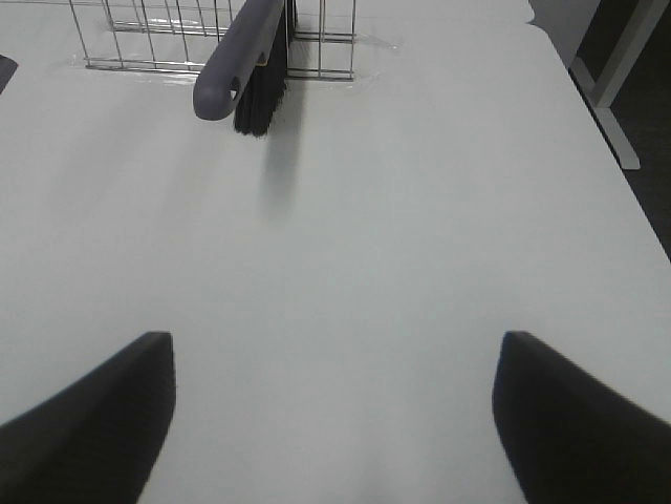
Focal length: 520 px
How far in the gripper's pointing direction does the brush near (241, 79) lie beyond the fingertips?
32.0 centimetres
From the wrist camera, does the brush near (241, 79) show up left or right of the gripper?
Left
